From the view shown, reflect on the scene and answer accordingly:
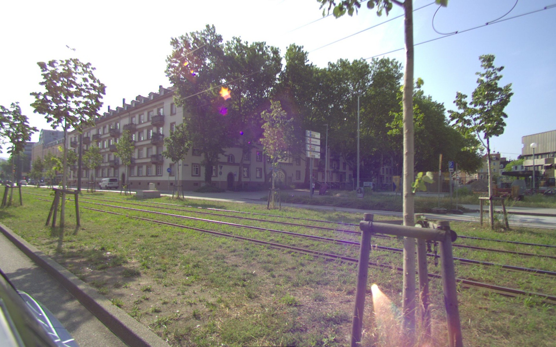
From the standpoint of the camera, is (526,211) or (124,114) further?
(124,114)

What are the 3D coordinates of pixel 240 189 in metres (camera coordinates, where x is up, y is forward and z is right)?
(-2.51, 43.05, -4.94)

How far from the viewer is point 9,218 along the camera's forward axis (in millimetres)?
10380

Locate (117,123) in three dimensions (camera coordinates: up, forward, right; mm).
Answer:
(10069, 61234, -33145)

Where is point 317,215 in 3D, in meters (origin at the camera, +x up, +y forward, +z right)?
(-1.93, 13.27, 2.03)

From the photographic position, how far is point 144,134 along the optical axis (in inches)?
2048

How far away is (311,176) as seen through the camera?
58008mm

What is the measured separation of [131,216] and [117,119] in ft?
189

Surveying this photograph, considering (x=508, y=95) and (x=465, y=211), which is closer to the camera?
(x=508, y=95)

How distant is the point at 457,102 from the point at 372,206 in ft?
33.3

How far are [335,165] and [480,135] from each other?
68576 mm

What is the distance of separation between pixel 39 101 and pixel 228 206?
437 inches

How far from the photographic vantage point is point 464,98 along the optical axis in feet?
33.8

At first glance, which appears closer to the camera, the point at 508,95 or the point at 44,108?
the point at 44,108

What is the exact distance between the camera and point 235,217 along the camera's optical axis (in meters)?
12.2

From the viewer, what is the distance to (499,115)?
33.0ft

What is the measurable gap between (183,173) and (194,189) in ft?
9.86

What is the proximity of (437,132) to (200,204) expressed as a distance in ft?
221

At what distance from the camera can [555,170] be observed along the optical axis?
2925 inches

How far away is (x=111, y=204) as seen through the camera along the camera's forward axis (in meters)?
18.4

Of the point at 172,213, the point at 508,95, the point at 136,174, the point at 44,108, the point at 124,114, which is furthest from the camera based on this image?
the point at 124,114

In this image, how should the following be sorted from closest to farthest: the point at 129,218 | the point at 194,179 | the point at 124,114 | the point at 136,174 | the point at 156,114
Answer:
the point at 129,218 < the point at 194,179 < the point at 156,114 < the point at 136,174 < the point at 124,114

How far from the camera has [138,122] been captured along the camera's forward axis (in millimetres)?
53984
